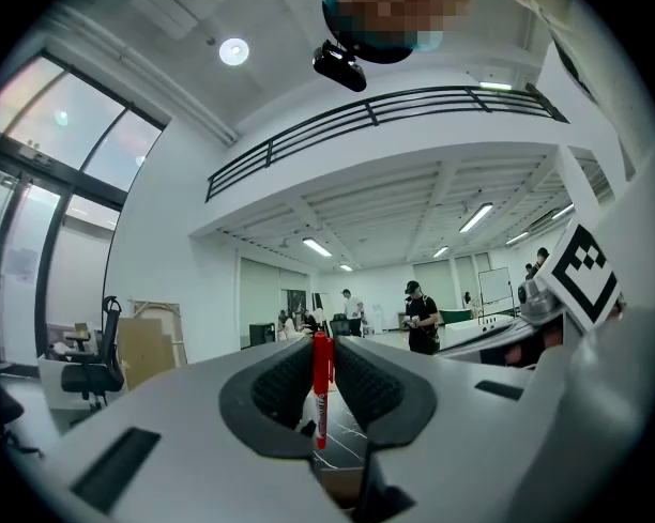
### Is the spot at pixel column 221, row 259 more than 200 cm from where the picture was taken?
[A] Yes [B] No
[A] Yes

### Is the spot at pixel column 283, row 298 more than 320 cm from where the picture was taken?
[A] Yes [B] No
[A] Yes

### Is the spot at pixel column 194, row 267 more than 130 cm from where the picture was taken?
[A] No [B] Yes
[B] Yes

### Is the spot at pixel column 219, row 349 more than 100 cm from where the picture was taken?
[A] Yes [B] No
[A] Yes

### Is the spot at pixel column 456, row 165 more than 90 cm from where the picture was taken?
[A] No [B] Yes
[B] Yes

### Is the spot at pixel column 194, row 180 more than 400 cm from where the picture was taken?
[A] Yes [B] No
[B] No

